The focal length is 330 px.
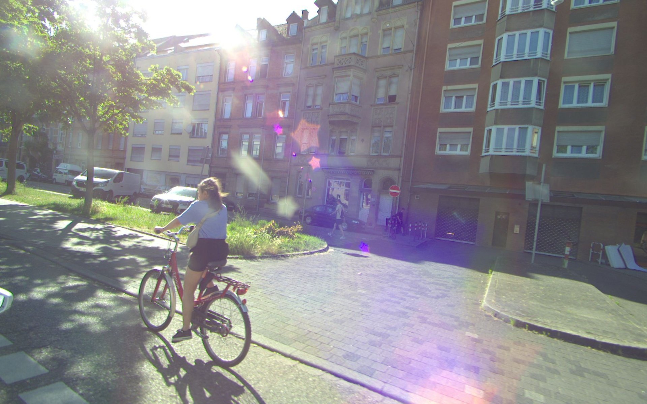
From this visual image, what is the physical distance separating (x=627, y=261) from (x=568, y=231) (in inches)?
179

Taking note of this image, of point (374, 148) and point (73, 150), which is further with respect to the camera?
point (73, 150)

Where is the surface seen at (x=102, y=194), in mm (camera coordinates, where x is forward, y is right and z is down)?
(19064, -12722, -925)

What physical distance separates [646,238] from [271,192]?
25668 millimetres

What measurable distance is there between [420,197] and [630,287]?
1260 cm

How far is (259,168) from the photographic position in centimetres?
2990

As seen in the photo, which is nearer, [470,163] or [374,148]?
[470,163]

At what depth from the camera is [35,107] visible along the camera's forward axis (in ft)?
47.6

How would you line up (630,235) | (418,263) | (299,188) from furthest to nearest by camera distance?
(299,188)
(630,235)
(418,263)

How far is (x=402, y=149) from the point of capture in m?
23.1

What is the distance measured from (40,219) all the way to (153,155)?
2945cm

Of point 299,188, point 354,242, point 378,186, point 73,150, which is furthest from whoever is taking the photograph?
point 73,150

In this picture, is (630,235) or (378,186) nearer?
(630,235)

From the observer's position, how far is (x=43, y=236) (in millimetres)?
8016

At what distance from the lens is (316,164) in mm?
26966

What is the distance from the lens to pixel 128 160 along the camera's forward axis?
3896 centimetres

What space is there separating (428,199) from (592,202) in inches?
335

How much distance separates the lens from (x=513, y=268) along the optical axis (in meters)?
10.9

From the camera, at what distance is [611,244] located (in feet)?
57.2

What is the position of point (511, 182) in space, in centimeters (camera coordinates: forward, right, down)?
(1973, 1107, -161)

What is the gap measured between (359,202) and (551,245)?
43.9 feet

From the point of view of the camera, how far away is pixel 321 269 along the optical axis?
8.20 m

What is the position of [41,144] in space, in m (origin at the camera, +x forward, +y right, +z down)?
(46.92, -40.04, -9.04)
